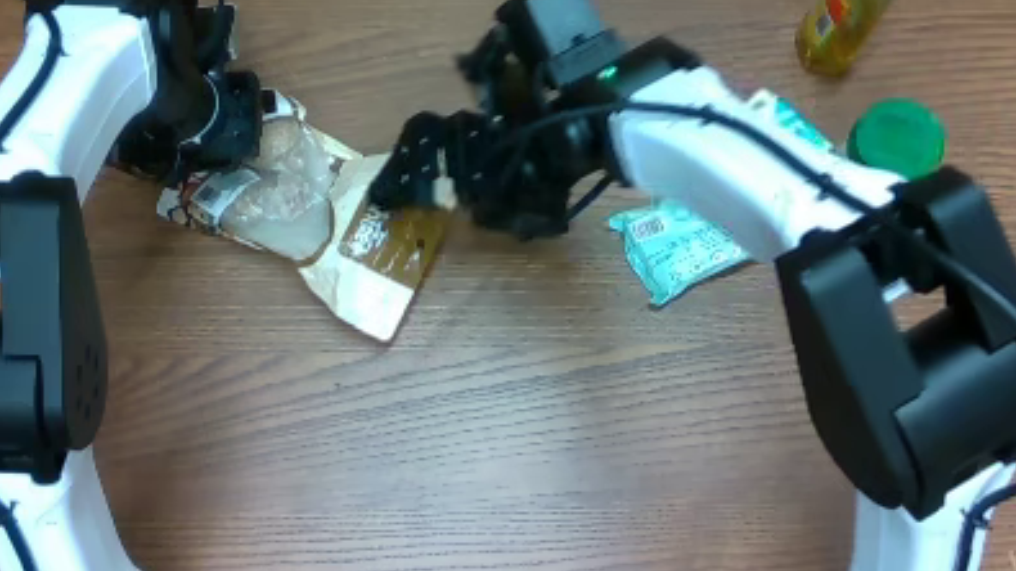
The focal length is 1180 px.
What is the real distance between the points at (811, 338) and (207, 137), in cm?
46.9
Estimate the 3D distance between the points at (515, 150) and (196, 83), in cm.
21.8
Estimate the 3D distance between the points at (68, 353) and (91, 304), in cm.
3.4
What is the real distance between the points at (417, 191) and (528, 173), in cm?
7.6
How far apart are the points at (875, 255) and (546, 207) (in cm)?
34.1
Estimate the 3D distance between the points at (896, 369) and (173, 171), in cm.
53.8
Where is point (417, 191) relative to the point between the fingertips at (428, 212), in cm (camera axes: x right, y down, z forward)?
-0.6, -1.6, -10.1
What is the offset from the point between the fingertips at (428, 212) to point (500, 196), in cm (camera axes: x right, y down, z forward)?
5.1, -1.2, -8.9
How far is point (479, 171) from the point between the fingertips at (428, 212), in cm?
10.5
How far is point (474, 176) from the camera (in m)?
0.803
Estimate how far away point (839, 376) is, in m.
0.498
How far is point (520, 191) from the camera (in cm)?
80.7
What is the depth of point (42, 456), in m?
0.516
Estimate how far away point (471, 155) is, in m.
0.808
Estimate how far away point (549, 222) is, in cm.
85.2
